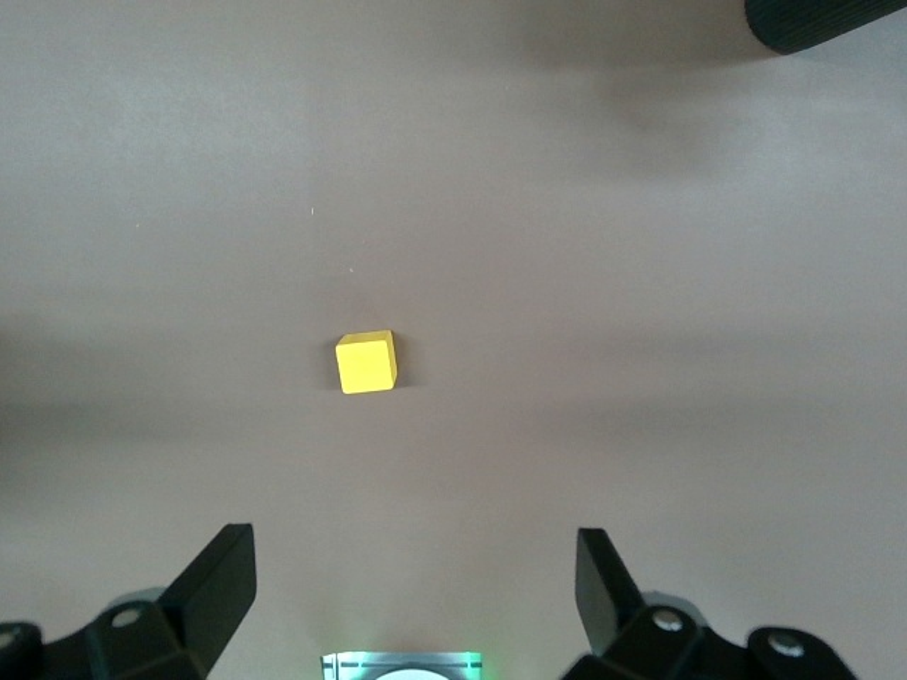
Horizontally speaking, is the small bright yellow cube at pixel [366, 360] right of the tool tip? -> no
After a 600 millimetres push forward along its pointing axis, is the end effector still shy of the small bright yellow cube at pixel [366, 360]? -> no
